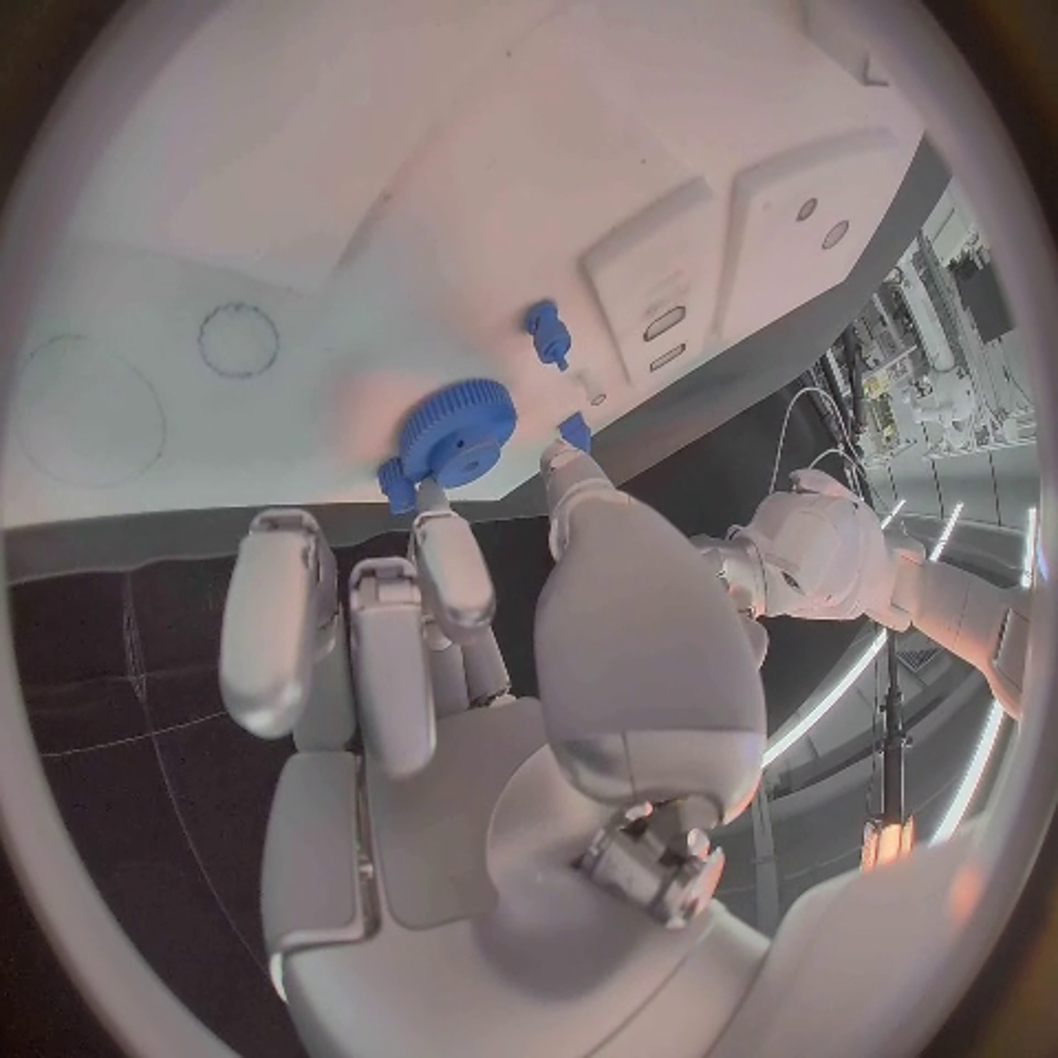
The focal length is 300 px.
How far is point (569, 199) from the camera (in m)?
0.063
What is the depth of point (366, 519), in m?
0.205
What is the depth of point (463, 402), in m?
0.120
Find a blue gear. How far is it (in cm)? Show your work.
Pixel: (457, 435)
Edge pixels: (403, 462), (513, 407)
Apparent span = √((513 − 403)² + (462 − 407)²) = 123 px
Actual span ≈ 5.6 cm
Distance from the camera = focal length × actual span / apparent span = 300 × 5.6 / 123 = 13.7 cm
